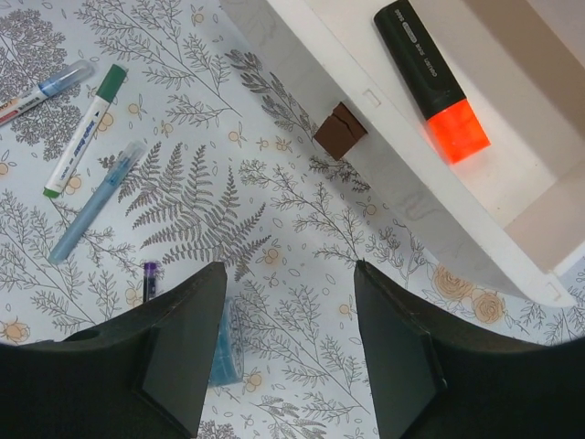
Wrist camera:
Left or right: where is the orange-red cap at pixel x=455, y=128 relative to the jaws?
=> right
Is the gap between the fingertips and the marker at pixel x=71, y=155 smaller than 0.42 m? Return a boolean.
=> true
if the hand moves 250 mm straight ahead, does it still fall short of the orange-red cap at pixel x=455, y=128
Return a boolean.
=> false
